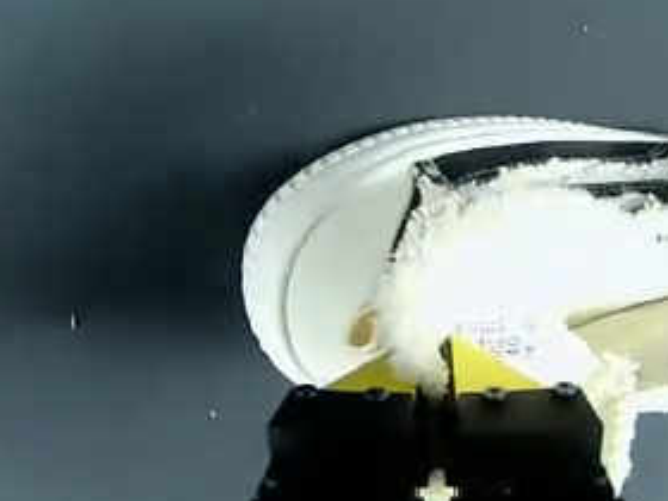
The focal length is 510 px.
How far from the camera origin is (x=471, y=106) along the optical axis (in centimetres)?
18.5

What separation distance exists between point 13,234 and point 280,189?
4.84 inches

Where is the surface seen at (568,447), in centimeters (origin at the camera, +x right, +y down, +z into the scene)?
(3.5, 3.3, 7.1)

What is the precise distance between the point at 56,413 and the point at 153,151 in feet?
0.44

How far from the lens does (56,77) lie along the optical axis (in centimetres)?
17.6

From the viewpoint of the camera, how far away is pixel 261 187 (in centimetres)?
18.8

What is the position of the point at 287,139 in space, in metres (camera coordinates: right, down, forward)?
(-0.018, -0.041, 0.185)

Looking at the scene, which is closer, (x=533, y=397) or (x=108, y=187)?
(x=533, y=397)

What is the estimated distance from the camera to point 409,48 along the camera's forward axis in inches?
7.08

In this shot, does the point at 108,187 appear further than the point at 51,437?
No

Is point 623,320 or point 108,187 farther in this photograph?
point 108,187

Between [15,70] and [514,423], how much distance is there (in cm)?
21.7

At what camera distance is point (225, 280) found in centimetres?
19.5

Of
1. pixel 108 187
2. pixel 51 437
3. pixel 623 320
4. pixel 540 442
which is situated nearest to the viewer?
pixel 540 442

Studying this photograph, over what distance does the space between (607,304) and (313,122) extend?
127mm

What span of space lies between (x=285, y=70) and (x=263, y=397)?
5.15 inches

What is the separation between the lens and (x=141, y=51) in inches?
6.93

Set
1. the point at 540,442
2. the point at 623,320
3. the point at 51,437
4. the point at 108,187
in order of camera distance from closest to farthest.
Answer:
the point at 540,442 < the point at 623,320 < the point at 108,187 < the point at 51,437

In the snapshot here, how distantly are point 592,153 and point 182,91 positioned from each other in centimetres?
16.7

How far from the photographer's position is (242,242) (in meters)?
0.19

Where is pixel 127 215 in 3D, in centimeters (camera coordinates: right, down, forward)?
(-8.2, -1.1, 18.8)

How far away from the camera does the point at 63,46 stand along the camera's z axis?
17.4 centimetres

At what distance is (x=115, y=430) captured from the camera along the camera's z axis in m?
0.21
